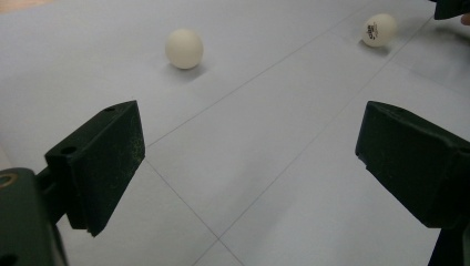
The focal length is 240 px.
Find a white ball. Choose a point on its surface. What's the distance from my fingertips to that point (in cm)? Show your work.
Where the fingertips would meet: at (245, 122), depth ≈ 10.8 cm
White ball: at (183, 48), depth ≈ 23.7 cm
Forward = object depth - fingertip depth = 23.7 - 10.8 = 12.9 cm
Right of the fingertips ≈ -5.5 cm
Down from the fingertips ≈ -7.9 cm
Straight-line distance = sqrt(forward^2 + right^2 + down^2) = sqrt(12.9^2 + (-5.5)^2 + (-7.9)^2) = 16.1 cm
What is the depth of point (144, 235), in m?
0.152
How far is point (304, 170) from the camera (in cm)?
19.4
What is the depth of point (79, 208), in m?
0.065
